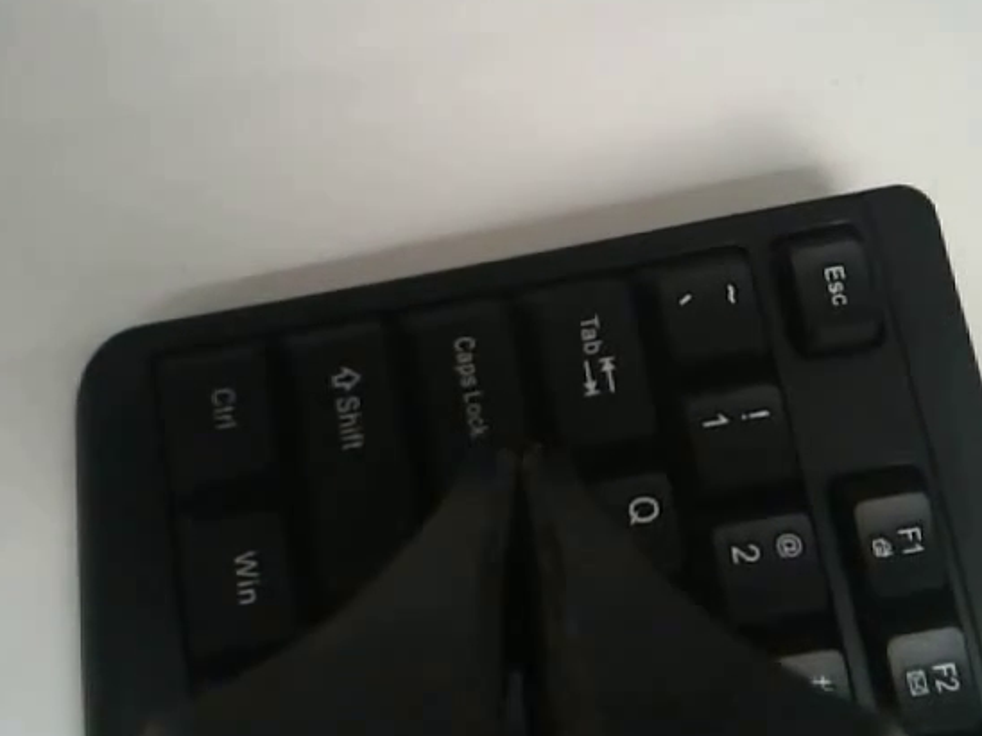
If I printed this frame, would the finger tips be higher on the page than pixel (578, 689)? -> Yes.
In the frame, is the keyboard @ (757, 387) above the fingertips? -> Yes.
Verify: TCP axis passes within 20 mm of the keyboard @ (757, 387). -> No.
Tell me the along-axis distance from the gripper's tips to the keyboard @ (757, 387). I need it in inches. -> Looks like 0.7 in.
